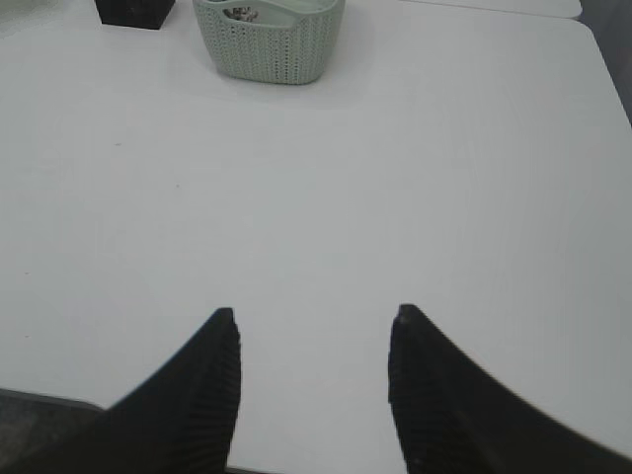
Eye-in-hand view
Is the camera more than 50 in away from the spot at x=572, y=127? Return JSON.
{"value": false}
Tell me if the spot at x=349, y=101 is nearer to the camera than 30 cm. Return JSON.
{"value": false}
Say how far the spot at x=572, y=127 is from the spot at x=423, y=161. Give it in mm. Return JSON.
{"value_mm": 172}
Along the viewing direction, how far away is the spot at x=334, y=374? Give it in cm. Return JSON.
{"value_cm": 33.8}
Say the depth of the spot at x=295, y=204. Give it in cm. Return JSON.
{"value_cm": 42.9}
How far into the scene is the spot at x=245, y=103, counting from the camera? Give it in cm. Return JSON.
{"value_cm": 51.3}
